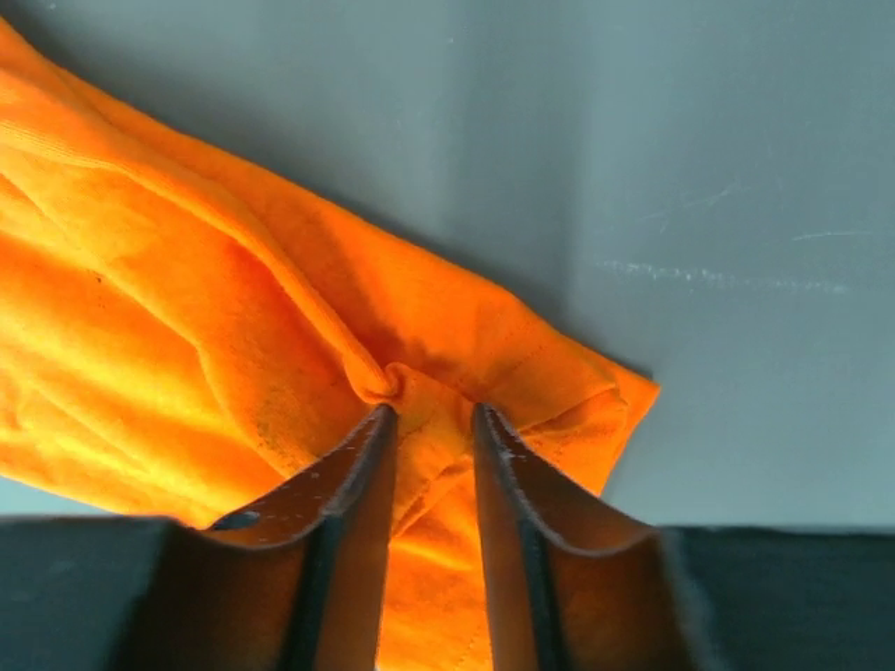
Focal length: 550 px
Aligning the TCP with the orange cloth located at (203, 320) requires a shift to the left.
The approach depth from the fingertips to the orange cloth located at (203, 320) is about 1.1 centimetres.
